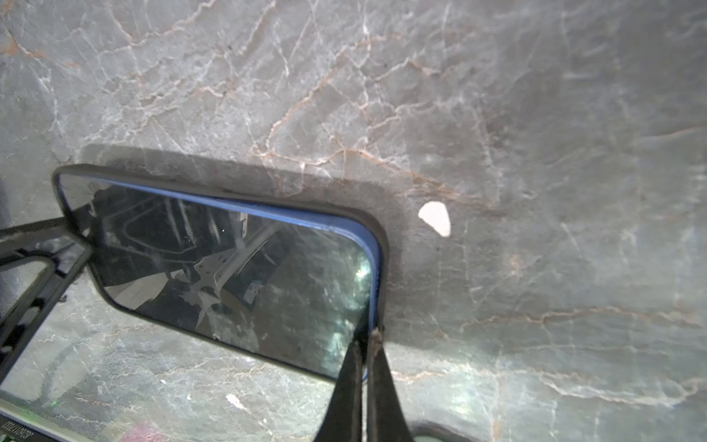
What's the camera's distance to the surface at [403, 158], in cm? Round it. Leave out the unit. 8
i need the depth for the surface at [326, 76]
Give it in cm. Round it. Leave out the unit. 8
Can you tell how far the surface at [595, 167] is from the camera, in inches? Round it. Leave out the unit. 3
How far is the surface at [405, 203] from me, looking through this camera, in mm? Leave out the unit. 84
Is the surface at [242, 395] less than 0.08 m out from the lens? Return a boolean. false
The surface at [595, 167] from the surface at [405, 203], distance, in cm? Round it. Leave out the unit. 5
